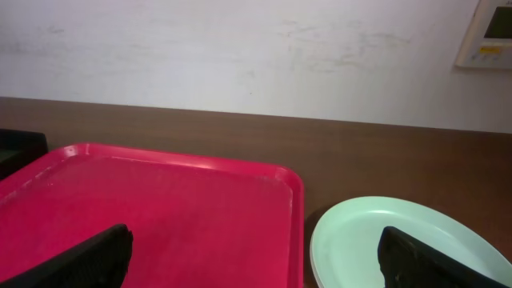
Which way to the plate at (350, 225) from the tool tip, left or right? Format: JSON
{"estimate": "right"}
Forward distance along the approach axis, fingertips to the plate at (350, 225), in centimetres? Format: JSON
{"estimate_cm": 16.9}
